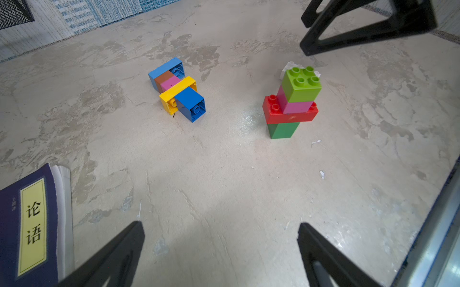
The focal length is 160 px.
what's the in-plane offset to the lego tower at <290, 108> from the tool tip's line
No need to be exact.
8 cm right, 3 cm up
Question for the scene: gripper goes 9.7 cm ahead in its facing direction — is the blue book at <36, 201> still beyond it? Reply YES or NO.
NO
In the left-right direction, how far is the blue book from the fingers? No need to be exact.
22 cm left
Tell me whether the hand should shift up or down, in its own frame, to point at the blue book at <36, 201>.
down
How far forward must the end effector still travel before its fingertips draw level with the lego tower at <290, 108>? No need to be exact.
roughly 12 cm
